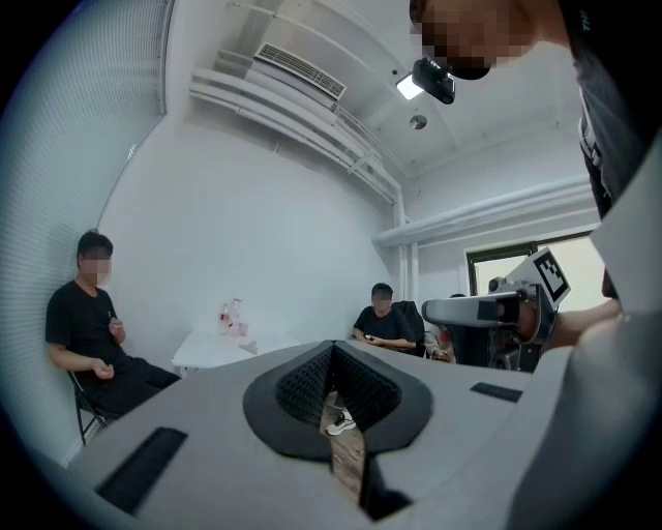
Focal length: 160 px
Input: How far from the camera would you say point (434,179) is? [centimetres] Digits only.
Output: 194.1
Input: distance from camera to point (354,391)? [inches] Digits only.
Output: 3.1
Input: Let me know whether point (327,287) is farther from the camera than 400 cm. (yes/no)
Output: no
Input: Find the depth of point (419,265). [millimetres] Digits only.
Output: 2054
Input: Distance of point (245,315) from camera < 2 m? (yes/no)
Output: yes
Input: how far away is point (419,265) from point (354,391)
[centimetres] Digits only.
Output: 233.2
